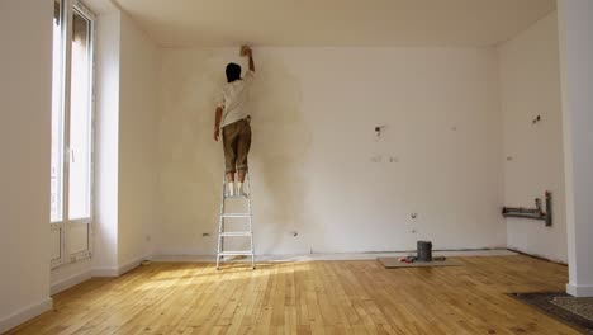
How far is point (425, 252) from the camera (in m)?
4.297
